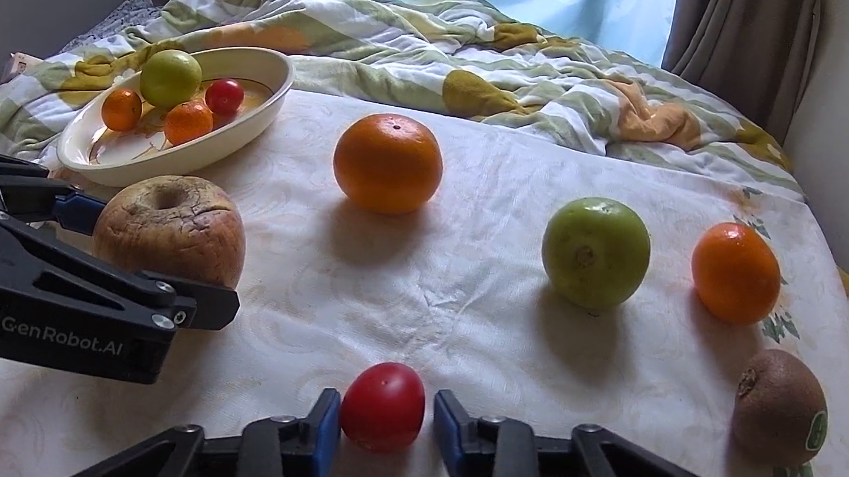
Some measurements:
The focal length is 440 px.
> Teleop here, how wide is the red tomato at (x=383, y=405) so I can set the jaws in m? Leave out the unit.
0.025
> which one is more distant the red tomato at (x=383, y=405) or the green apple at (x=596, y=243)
green apple
